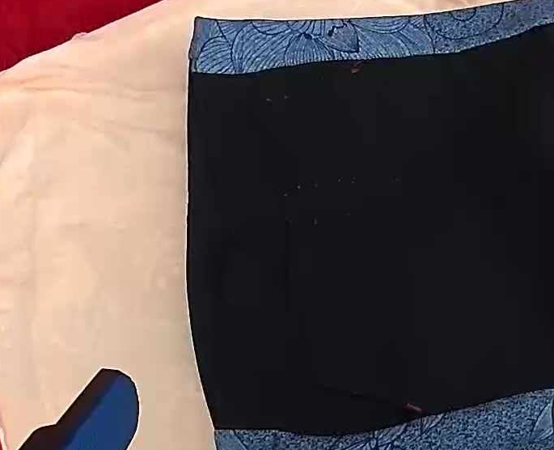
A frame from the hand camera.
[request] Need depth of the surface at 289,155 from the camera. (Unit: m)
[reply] About 0.380 m
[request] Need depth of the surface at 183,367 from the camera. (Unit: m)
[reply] About 0.365 m
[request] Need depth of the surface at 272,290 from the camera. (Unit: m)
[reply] About 0.342 m
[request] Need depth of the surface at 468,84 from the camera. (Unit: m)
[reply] About 0.380 m
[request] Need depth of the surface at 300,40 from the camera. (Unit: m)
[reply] About 0.414 m
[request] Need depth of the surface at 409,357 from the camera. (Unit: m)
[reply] About 0.308 m
